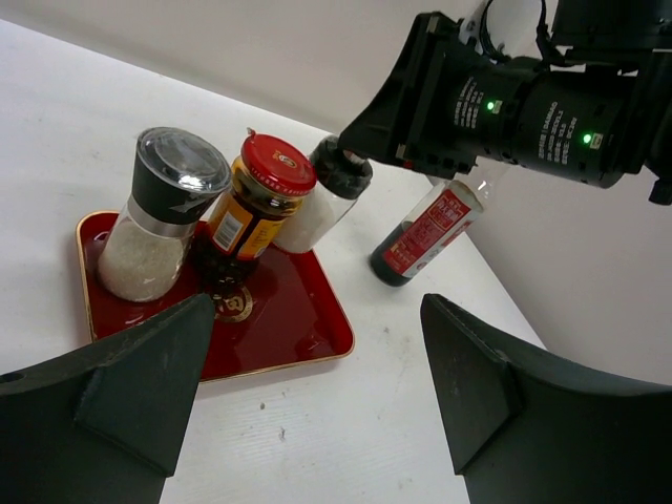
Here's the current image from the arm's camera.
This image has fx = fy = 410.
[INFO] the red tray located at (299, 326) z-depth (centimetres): 41
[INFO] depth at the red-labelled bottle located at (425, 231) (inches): 20
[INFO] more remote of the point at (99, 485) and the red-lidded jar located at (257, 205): red-lidded jar located at (257, 205)
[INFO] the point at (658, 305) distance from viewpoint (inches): 25
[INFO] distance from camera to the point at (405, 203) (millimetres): 766
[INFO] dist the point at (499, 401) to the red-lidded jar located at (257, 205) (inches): 11
